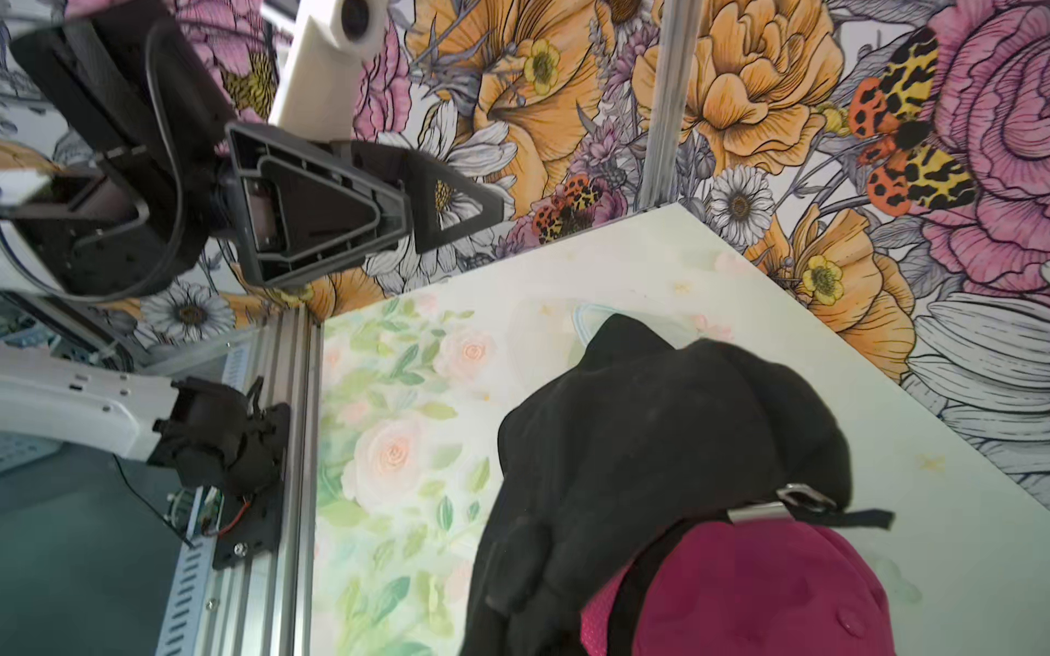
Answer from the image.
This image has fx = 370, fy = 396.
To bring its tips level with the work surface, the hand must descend 31.8 centimetres.
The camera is 42.3 centimetres above the work surface.
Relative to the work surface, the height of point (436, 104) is 25.1 centimetres.
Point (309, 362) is 0.0 centimetres above the work surface.
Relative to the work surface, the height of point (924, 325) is 7.1 centimetres.
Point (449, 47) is 30.6 centimetres above the work surface.
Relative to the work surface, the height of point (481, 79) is 26.3 centimetres.
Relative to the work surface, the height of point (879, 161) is 19.5 centimetres.
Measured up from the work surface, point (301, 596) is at 0.0 centimetres.
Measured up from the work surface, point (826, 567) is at 7.6 centimetres.
